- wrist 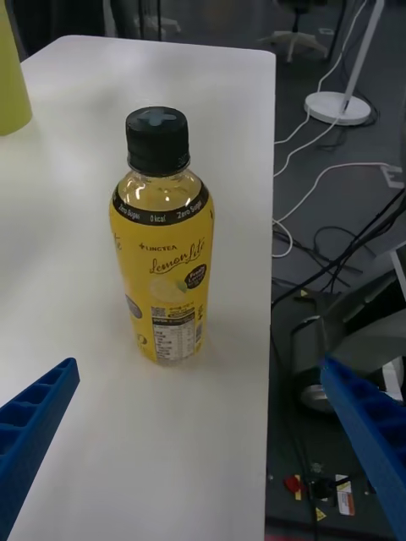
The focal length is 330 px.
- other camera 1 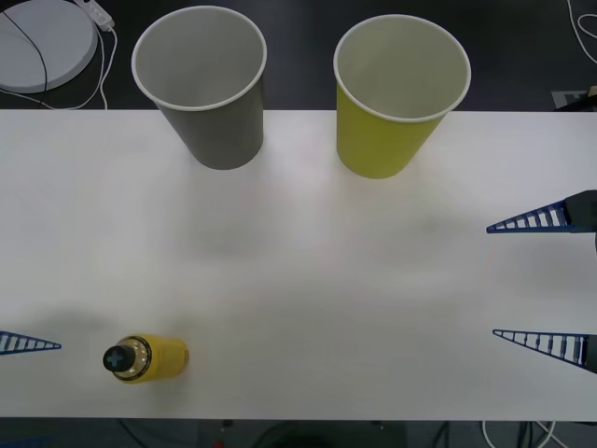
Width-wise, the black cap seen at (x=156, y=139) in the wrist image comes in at 0.029 m.
